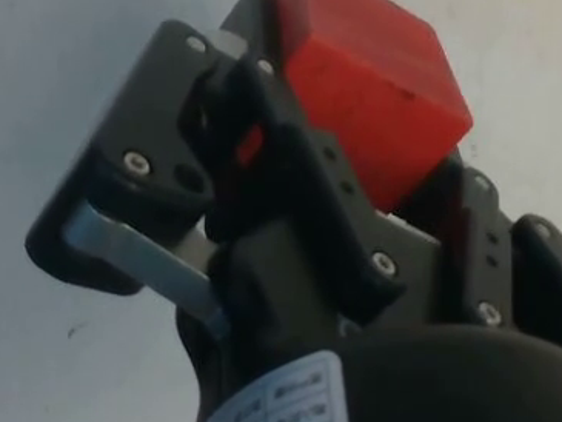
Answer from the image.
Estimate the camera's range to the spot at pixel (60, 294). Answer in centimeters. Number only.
47.8
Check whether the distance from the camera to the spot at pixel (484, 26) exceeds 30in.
no
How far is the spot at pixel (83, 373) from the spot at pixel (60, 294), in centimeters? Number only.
6.0
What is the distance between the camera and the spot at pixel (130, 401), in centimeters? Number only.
53.2
